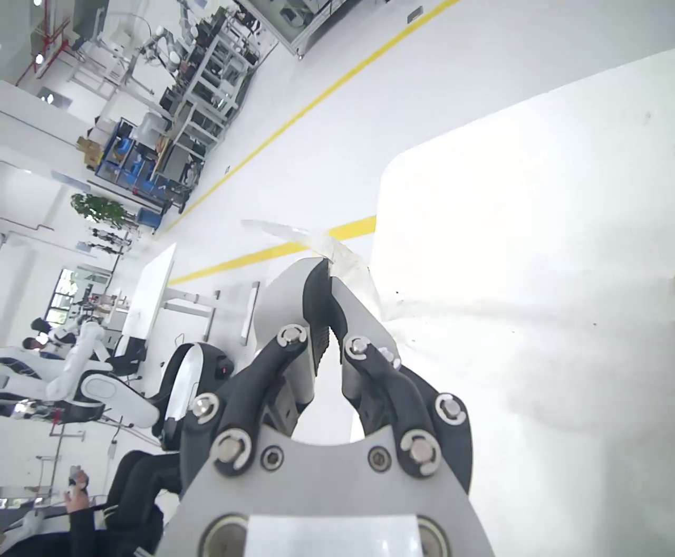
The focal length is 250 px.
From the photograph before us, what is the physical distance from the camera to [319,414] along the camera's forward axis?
3.888ft

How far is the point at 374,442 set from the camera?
0.206 ft

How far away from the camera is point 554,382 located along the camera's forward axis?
24.3cm

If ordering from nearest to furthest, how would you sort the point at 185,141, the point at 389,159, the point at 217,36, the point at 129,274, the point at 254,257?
the point at 389,159
the point at 254,257
the point at 217,36
the point at 185,141
the point at 129,274

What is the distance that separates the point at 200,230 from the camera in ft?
11.153

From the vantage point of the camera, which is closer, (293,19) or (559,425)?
(559,425)

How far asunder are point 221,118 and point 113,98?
222.0cm

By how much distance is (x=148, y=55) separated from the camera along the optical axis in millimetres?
3476

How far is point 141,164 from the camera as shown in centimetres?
450.6

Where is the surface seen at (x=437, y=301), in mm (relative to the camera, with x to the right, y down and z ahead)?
(153, 29, 354)

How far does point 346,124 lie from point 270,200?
87.7 centimetres

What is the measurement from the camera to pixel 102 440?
3.632 meters

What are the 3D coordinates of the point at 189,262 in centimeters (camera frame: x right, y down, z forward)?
(-186.2, -24.5, 332.5)

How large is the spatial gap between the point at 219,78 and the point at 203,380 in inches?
177.13

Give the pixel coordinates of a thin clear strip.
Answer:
(294,235)

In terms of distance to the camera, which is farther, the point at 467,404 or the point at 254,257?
the point at 254,257

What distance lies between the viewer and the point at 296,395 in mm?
98

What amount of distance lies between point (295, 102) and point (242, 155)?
0.991 metres
